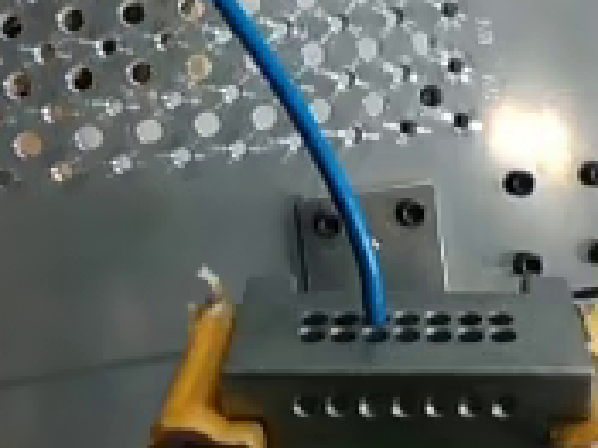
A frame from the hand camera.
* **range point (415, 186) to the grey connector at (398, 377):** 25.3 cm.
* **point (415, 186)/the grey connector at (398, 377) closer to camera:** The grey connector at (398, 377).
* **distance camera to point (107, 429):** 36.9 cm.
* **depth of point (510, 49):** 36.6 cm.
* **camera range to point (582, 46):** 36.8 cm.
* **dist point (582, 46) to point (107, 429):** 21.8 cm.
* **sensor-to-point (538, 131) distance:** 37.0 cm.
